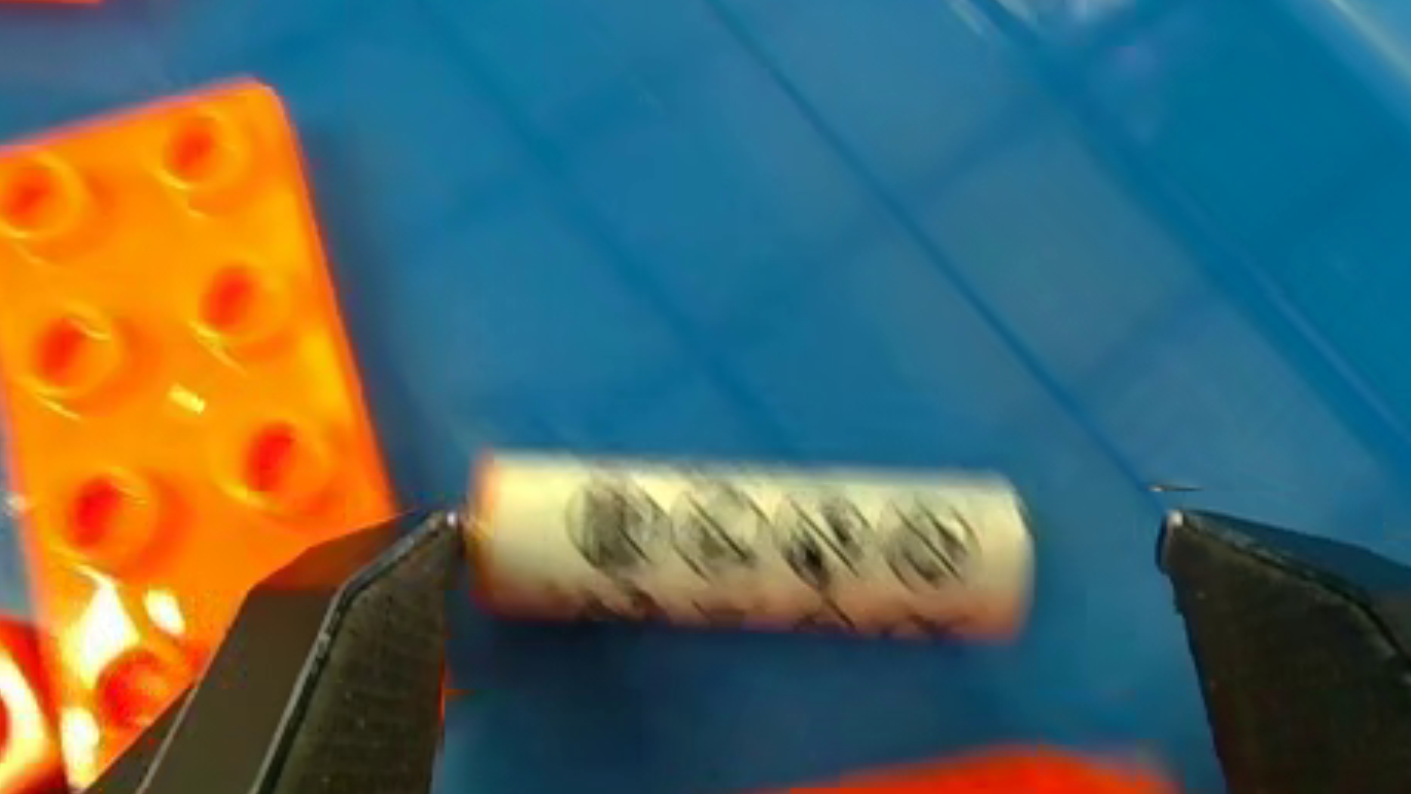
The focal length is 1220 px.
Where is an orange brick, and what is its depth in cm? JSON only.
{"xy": [186, 427], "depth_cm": 10.7}
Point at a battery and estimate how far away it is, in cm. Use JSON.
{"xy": [575, 536], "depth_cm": 10.3}
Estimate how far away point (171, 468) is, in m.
0.106
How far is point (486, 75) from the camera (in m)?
0.130
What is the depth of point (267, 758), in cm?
6.5
